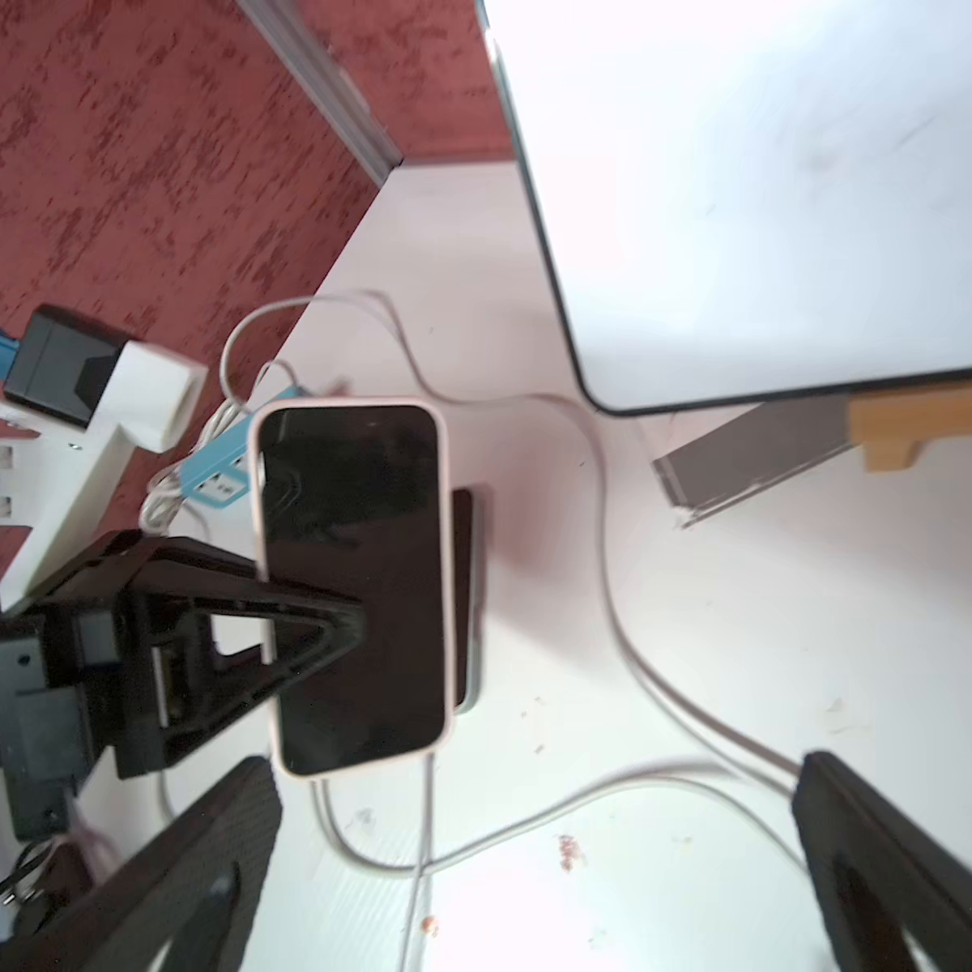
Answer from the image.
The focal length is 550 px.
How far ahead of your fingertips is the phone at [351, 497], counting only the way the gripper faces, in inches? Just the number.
5.1
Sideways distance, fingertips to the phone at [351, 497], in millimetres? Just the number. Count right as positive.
-72
